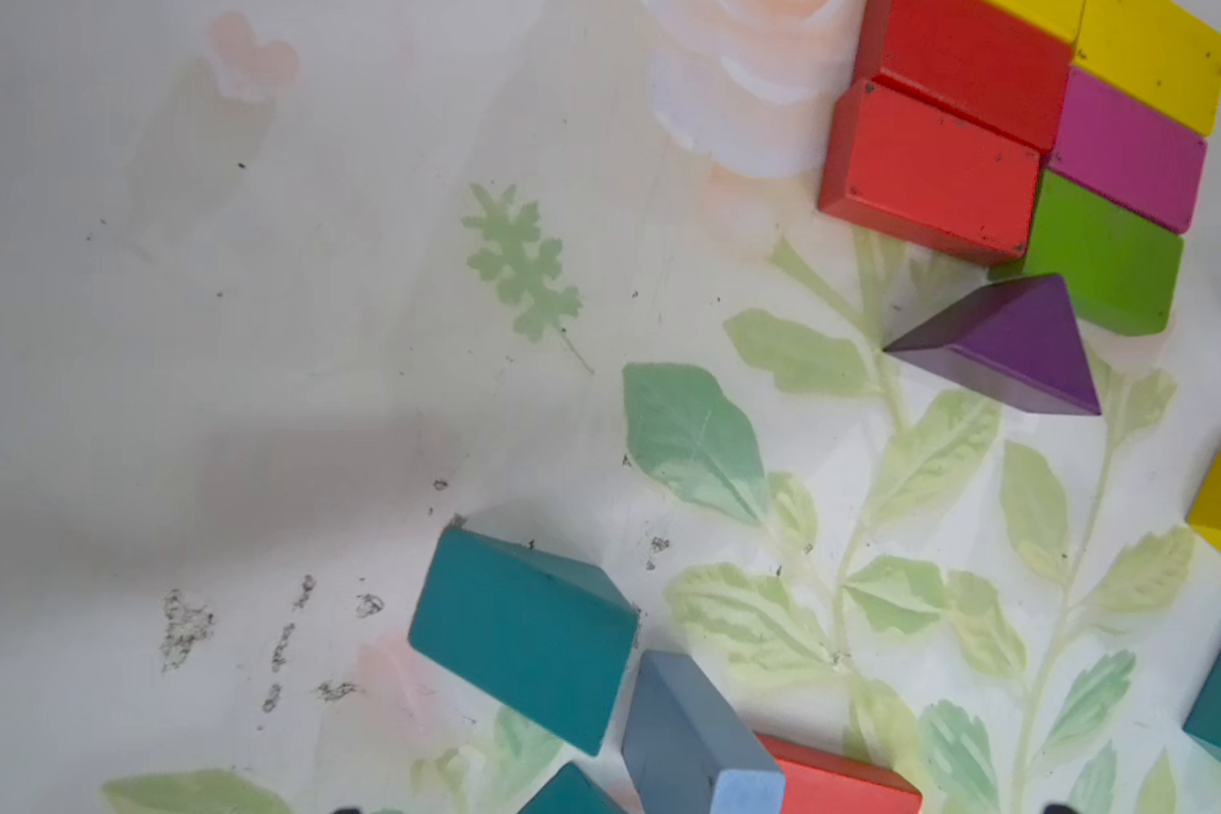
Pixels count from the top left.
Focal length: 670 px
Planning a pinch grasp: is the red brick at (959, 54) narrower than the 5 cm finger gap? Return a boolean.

true

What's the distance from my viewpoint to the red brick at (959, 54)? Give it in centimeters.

18.3

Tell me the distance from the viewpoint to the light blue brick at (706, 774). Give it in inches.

5.3

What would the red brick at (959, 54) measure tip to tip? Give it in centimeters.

6.3

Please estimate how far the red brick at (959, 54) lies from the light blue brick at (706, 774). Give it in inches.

7.2

